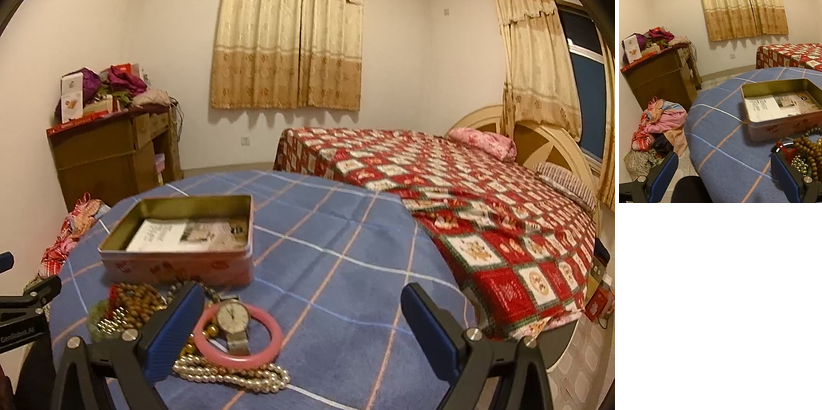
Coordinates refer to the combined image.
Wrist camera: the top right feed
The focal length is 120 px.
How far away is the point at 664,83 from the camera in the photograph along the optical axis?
107.4 cm

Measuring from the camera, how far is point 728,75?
2.32 metres

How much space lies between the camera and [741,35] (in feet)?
6.33

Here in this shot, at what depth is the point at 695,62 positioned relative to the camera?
2164mm

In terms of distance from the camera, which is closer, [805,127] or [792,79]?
[805,127]

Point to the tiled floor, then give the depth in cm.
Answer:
[686,165], 84.8 cm

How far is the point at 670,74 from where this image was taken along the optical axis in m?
1.04

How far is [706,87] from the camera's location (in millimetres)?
2066

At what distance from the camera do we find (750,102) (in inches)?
12.33

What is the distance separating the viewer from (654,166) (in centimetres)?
77.4

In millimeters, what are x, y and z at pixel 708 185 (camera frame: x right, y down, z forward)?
(-19, 120, 149)

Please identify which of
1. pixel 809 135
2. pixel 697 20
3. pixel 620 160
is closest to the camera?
pixel 809 135

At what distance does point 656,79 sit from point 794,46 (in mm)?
1489

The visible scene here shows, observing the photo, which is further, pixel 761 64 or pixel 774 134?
pixel 761 64

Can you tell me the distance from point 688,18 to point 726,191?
2306mm

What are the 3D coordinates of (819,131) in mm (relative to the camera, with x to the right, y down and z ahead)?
(191, 51, 179)

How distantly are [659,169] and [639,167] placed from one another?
934 millimetres

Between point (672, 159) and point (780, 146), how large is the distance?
0.496 ft
